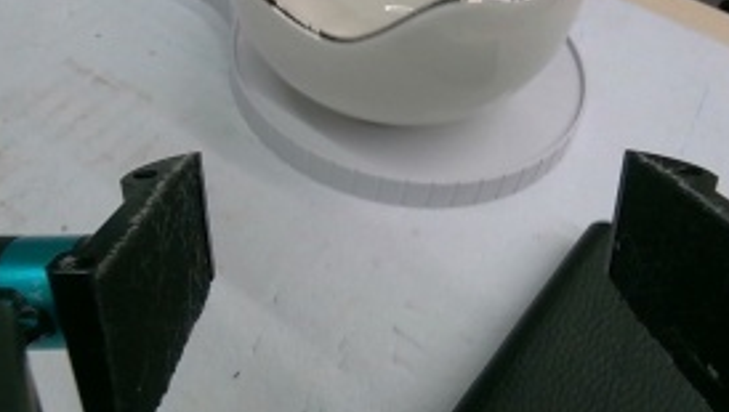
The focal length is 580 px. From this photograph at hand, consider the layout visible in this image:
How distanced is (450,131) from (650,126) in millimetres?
109

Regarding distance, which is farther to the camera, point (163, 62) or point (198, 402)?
point (163, 62)

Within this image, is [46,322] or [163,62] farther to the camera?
[163,62]

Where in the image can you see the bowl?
(400, 11)

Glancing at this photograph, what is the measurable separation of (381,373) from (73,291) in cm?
13.4

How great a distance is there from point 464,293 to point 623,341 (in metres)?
0.06

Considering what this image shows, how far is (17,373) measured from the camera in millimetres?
58

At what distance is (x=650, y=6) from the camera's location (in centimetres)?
35.7

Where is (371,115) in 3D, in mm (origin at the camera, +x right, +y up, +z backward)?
(2, 33, -211)

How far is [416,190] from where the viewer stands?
0.23m

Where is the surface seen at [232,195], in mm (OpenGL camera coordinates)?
(-52, 4, -228)

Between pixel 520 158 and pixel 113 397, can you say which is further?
pixel 520 158

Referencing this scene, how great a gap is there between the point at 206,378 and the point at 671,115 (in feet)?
0.82

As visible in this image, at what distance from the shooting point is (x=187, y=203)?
0.337ft

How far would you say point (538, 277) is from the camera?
0.22 metres

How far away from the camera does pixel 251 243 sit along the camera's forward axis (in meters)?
0.21

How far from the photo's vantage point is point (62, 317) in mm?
72

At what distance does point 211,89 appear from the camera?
263 millimetres
